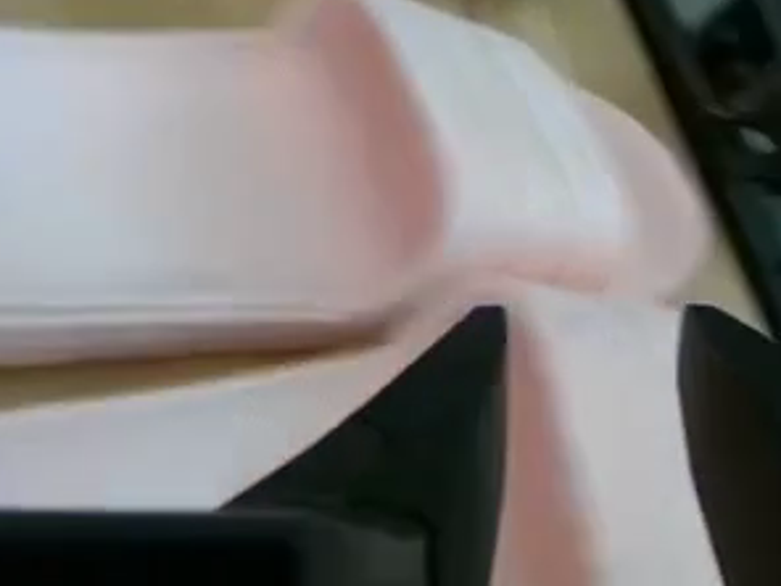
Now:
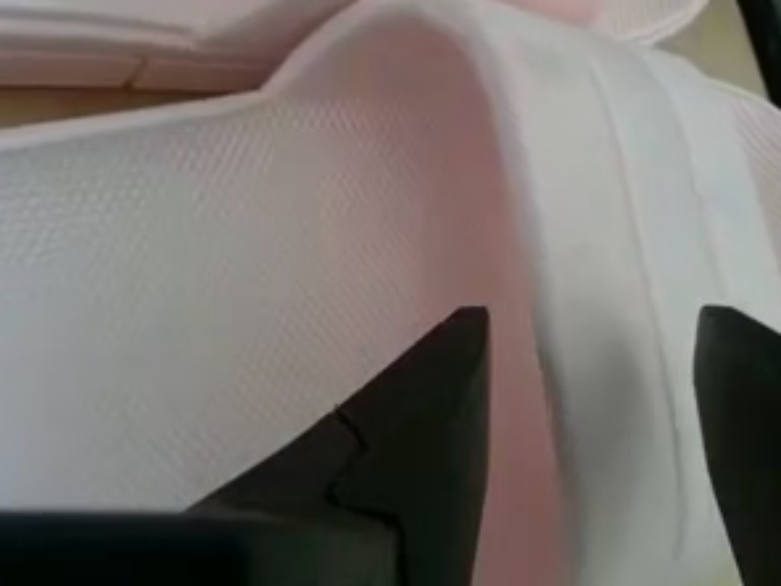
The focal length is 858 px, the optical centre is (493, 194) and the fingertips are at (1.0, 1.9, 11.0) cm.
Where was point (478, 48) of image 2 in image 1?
[527, 315]
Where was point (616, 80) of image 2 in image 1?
[618, 332]
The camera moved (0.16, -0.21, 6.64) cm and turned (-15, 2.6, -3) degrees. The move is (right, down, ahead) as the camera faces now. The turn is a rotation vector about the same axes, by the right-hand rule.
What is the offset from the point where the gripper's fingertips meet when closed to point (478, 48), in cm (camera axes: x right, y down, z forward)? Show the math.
In image 1: (527, 315)
Lens distortion: small
With the camera's turn undone = (527, 315) rotated by (15, -2.6, 3) degrees = (487, 90)
Parallax in y = 90 - 48 = 42 px
Pixels from centre = 90 - 194 = -104 px
Depth = (focal length * move down - pixels from centre * move ahead) / parallax = (858 * (-0.21) - (-104) * 6.64) / 42 = (-180.18 - (-690.56)) / 42 = 510.38 / 42 = 12.2 cm
Right of the camera = (x - centre x) * depth / focal length = (478 - 493) * 12.2 / 858 = -0.2 cm
Down from the camera = (y - centre y) * depth / focal length = (48 - 194) * 12.2 / 858 = -2.1 cm
From the fingertips = (right, down, depth) - fingertips = (-0.2, -2.1, 12.2) - (1.0, 1.9, 11.0) = (-1.2, -4.0, 1.2) cm
Between the fingers? no
